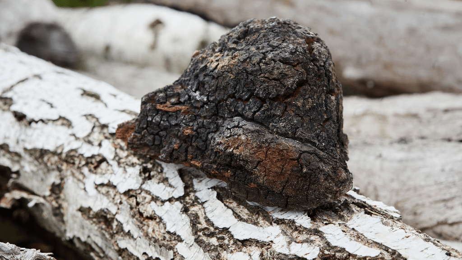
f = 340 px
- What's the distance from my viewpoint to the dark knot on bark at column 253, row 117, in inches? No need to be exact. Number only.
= 9
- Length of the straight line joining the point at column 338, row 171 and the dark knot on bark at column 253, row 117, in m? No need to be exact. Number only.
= 0.07
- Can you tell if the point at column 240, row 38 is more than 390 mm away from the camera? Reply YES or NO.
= NO.
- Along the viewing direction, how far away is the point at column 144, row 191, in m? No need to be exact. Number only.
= 0.27
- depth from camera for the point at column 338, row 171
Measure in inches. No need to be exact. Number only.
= 9
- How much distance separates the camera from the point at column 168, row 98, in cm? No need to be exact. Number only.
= 26
